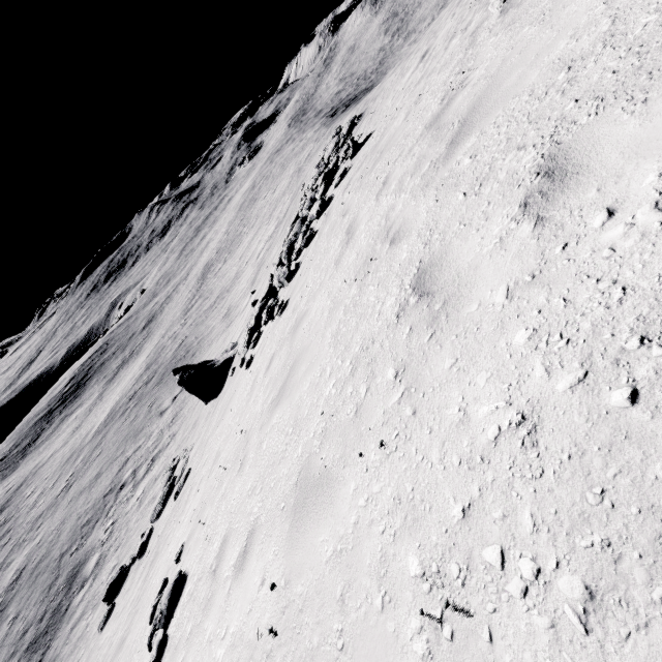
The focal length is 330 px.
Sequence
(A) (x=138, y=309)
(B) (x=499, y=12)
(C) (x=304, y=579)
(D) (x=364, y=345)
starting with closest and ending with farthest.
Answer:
(C) (x=304, y=579), (D) (x=364, y=345), (B) (x=499, y=12), (A) (x=138, y=309)

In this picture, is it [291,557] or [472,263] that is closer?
[472,263]

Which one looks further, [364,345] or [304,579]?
[364,345]

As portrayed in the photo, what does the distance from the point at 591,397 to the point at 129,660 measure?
405 inches

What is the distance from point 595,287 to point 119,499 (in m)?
23.1

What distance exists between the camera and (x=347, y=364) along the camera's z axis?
11.7ft

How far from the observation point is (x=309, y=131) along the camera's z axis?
50.9 metres

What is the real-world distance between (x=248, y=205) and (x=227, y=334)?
107 feet

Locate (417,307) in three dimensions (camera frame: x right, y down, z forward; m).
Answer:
(0.73, -0.20, 2.81)

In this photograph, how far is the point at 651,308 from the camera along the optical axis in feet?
4.12

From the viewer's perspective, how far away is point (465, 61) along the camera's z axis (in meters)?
5.80

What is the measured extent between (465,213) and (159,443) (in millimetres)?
20907

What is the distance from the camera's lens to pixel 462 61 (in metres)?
6.00

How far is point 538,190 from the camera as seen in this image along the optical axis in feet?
7.08

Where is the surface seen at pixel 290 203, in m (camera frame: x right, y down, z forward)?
(-3.70, -11.57, 29.98)

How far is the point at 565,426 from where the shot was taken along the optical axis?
52.1 inches

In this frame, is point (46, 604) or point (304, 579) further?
point (46, 604)

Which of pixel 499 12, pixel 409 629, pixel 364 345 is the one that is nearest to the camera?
pixel 409 629

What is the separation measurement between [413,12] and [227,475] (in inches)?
3662

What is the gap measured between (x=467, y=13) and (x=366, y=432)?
11325 mm

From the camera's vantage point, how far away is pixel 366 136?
12.6 m

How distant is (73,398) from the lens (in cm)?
5041

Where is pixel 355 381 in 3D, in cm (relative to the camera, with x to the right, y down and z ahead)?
(23, 48, 318)
